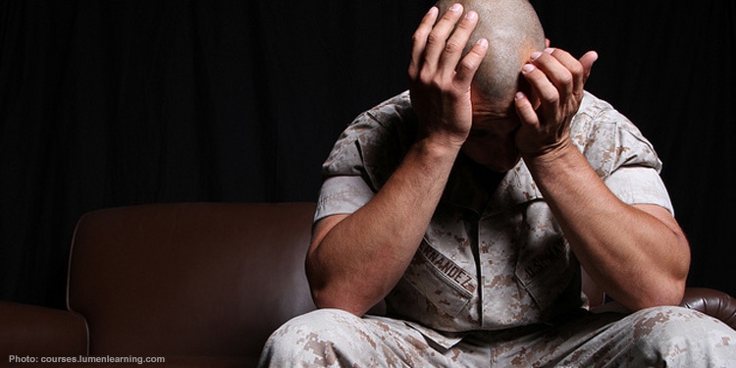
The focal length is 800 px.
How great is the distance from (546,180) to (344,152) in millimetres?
386

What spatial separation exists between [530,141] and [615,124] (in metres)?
0.25

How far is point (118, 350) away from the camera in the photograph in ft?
7.11

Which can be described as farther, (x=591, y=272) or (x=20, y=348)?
(x=20, y=348)

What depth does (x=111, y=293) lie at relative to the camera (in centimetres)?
222

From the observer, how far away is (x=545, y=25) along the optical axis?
103 inches

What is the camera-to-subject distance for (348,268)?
1264mm

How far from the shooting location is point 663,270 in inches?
48.1

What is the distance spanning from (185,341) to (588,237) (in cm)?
131

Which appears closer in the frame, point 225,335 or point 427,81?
point 427,81

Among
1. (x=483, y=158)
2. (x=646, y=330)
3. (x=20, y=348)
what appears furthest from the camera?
(x=20, y=348)

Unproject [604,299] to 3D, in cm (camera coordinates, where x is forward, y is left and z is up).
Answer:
(225, -67, -33)

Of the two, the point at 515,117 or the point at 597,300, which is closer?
the point at 515,117

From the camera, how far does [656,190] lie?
4.34ft

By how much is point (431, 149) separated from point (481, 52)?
0.18 meters

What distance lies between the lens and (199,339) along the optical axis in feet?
7.11

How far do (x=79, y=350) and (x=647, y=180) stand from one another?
1.55 meters

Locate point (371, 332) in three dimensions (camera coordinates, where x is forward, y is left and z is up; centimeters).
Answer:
(115, 0, -21)

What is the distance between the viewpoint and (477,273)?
1390 millimetres

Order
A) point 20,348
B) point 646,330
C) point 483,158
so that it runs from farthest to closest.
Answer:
point 20,348 → point 483,158 → point 646,330

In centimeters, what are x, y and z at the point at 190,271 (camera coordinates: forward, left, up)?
(223, 50, -24)

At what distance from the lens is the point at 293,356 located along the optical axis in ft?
3.39

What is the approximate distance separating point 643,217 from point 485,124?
282mm
